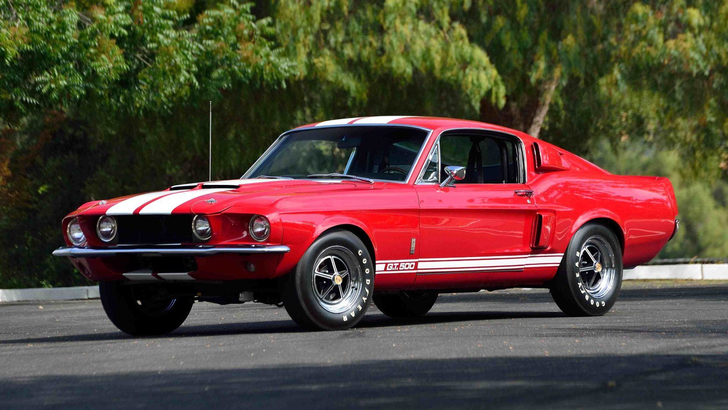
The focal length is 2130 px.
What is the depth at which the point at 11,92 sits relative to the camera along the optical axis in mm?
29702

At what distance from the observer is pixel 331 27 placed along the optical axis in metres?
34.4

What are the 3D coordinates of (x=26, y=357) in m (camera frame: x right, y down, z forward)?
(-2.15, 0.97, 13.55)

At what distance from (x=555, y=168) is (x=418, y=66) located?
14517mm

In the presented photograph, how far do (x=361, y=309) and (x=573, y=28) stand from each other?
18958mm

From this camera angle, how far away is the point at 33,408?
957 cm

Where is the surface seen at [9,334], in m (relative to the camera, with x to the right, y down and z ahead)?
(-3.00, 1.10, 18.07)

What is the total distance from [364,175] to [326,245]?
1.93 m

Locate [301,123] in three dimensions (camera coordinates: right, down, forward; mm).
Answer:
(-1134, -1485, 38822)

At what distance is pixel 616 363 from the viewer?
11.6 metres

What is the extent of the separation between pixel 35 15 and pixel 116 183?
20.1m

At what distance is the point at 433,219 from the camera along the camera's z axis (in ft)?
53.6

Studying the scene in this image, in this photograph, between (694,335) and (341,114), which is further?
(341,114)

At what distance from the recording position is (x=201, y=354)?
13.1 meters

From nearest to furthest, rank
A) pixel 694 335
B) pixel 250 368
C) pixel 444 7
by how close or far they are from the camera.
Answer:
pixel 250 368, pixel 694 335, pixel 444 7

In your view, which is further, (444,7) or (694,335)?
(444,7)

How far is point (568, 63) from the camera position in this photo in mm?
33133

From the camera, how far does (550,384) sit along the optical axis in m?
10.2

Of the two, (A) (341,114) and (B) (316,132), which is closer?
(B) (316,132)

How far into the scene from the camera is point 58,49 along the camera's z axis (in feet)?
96.9

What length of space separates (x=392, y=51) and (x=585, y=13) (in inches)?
129

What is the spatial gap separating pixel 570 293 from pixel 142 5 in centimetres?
1548

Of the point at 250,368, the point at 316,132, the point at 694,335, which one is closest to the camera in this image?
the point at 250,368
